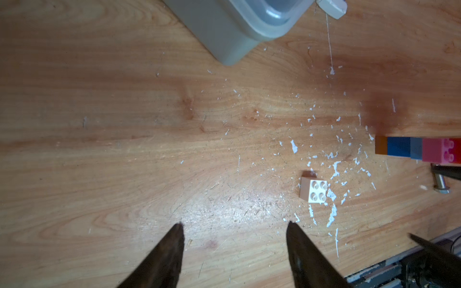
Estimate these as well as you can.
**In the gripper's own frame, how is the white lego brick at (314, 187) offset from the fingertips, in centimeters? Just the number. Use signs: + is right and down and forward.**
(12.5, 8.5, 12.7)

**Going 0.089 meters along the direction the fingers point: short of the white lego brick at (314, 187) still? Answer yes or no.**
yes

